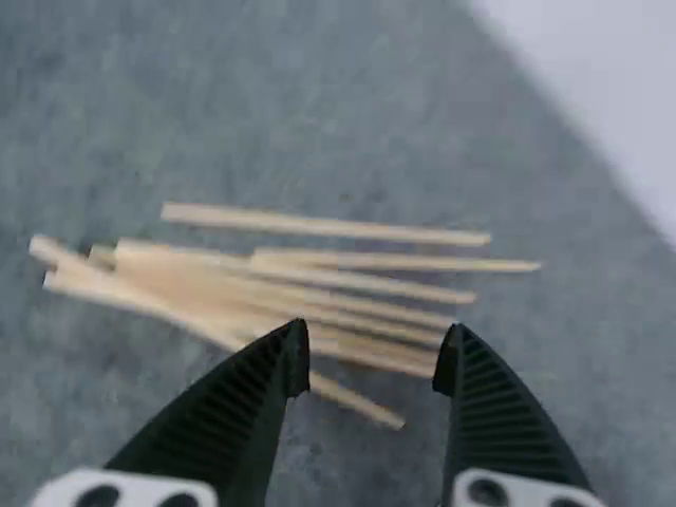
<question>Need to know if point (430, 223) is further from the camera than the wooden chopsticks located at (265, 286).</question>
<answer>Yes.</answer>
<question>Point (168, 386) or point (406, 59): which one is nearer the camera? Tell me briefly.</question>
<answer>Comparing how far point (168, 386) and point (406, 59) are from the camera, the nearer is point (168, 386).</answer>
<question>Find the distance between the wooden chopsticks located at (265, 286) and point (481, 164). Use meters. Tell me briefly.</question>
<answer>The straight-line distance between the wooden chopsticks located at (265, 286) and point (481, 164) is 0.168m.</answer>
